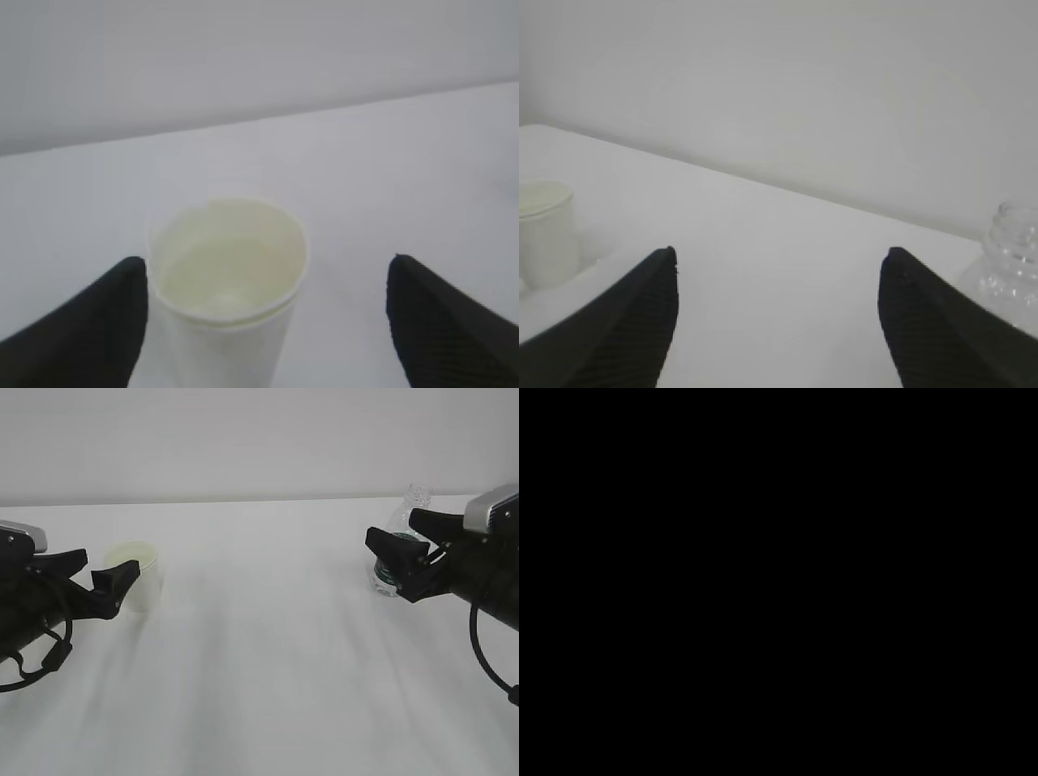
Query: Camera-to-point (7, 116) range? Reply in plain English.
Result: The camera is 36.9 centimeters from point (7, 116).
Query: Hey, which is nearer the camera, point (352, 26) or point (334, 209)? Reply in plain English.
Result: It's point (334, 209).
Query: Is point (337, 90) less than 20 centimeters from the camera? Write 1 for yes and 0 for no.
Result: 0
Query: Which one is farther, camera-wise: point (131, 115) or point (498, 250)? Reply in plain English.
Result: Point (131, 115) is the more distant one.
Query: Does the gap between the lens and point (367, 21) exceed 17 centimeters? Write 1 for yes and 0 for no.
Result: 1
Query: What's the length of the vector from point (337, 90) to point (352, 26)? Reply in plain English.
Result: It comes to 7.7 centimeters.
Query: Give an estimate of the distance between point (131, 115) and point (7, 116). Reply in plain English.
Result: Best guess: 10.9 centimeters.
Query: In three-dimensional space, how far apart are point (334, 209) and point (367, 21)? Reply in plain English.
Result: I'd say 23.3 centimeters.
